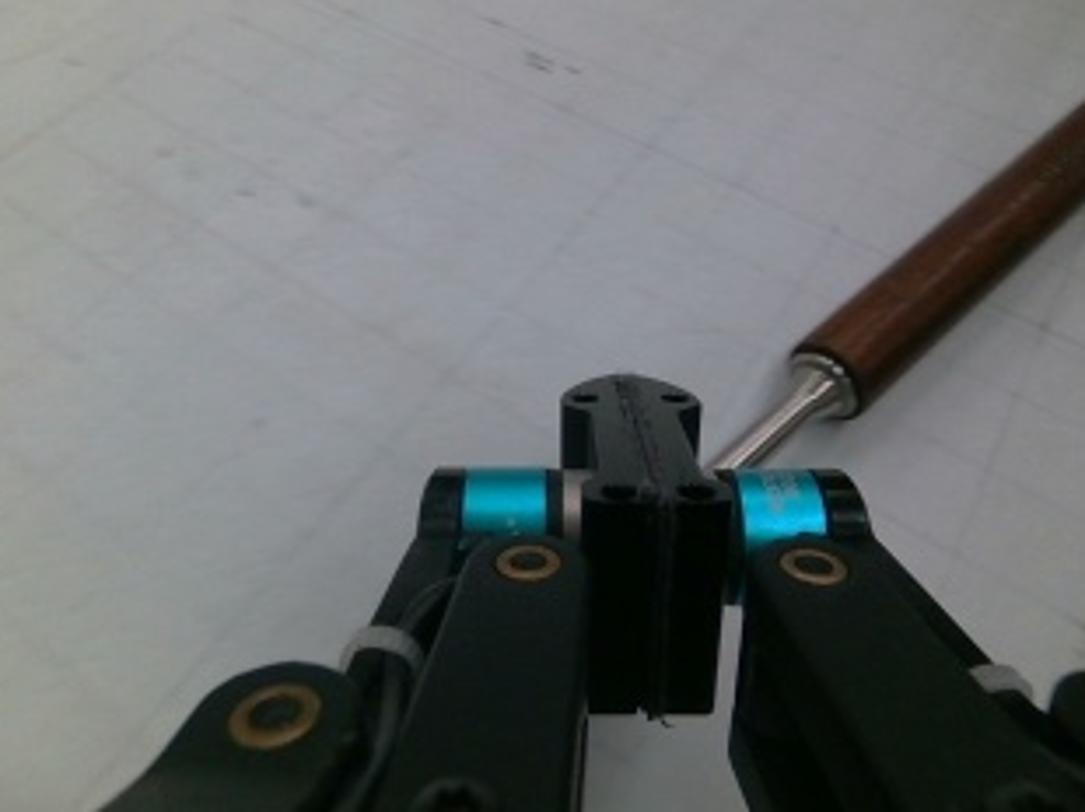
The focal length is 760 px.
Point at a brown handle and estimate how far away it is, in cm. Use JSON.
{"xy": [985, 243], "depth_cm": 15.6}
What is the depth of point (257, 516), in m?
0.134
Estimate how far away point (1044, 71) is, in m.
0.206
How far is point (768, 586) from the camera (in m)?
0.066
